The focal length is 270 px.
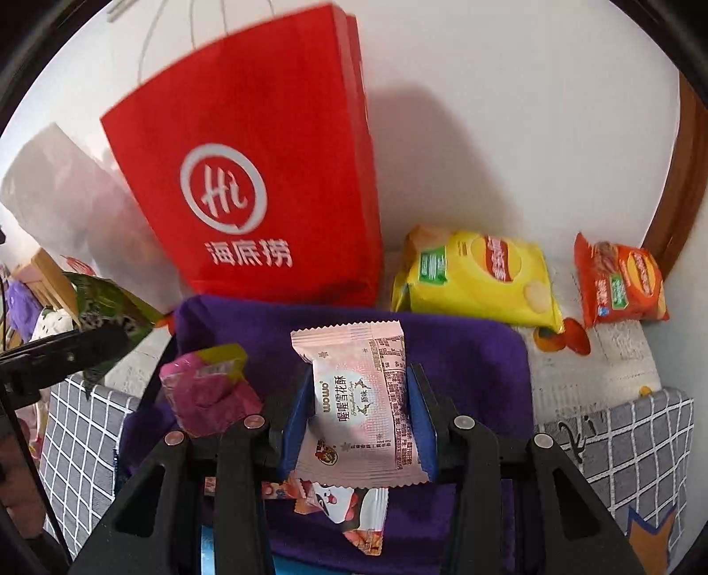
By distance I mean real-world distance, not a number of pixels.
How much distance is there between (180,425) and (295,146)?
22.3 cm

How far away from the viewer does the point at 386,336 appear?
12.5 centimetres

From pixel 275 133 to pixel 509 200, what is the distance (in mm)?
277

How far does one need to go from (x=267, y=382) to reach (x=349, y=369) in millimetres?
161

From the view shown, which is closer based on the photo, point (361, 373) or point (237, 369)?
point (361, 373)

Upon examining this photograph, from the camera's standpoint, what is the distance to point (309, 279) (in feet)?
0.789

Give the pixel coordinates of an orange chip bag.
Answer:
(620,279)

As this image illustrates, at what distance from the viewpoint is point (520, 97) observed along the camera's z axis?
0.625ft

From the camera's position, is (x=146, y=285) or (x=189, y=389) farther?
(x=146, y=285)

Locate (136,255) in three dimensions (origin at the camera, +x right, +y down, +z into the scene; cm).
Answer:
(-26.7, -5.4, 24.4)

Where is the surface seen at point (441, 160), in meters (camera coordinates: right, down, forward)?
(0.092, -0.157, 0.267)

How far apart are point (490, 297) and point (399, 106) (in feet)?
0.711

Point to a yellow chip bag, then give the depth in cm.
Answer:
(478, 274), 24.9 cm

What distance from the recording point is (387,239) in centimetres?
34.7

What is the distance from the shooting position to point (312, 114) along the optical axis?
131 millimetres

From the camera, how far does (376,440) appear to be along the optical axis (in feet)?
0.298

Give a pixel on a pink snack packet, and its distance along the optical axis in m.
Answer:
[363,398], 0.098 m

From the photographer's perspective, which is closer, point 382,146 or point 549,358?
point 549,358

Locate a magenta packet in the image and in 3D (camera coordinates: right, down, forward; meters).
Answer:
(204, 389), at (-0.114, 0.066, 0.171)

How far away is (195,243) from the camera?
23.2 cm

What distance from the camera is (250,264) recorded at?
0.241 m

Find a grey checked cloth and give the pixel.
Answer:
[637,438]
